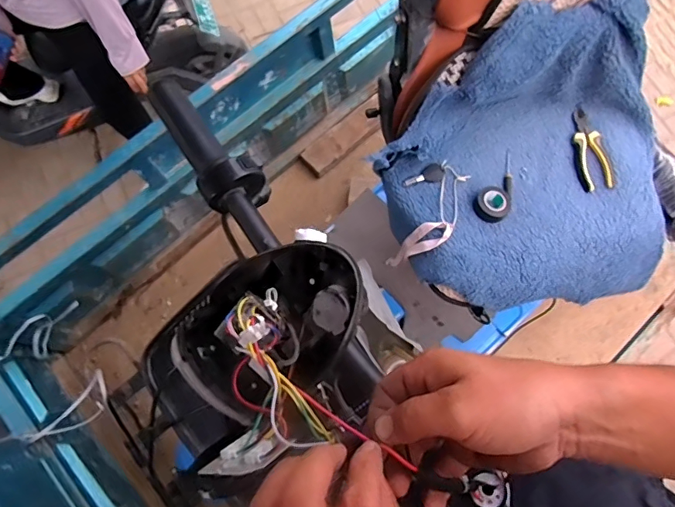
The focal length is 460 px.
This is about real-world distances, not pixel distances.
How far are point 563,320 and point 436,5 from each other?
0.974 m

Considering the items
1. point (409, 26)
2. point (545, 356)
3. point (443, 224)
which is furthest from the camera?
point (545, 356)

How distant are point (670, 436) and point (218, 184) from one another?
374 millimetres

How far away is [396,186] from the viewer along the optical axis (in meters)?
0.779

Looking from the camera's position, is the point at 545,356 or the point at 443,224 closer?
the point at 443,224

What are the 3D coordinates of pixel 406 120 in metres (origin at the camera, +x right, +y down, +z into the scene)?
(0.112, -0.212, 0.729)

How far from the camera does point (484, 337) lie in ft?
3.662

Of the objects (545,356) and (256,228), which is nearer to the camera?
(256,228)

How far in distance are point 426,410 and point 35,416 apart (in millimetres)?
1104

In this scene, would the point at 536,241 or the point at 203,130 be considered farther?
the point at 536,241

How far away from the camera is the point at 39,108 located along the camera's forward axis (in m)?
1.884

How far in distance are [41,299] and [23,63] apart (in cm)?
112.7

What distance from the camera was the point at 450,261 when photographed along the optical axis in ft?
2.460

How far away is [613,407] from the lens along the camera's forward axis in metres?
0.247

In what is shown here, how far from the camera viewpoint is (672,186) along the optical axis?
3.221 ft

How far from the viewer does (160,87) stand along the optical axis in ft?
1.485

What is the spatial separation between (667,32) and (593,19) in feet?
6.716

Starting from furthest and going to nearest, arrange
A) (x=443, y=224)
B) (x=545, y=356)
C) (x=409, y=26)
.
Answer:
(x=545, y=356) → (x=443, y=224) → (x=409, y=26)

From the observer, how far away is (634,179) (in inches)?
30.59

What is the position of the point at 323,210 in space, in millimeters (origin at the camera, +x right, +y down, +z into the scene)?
(-36, -128, 1382)

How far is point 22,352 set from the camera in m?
1.155

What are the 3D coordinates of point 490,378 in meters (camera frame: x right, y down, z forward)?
(0.085, 0.069, 0.253)
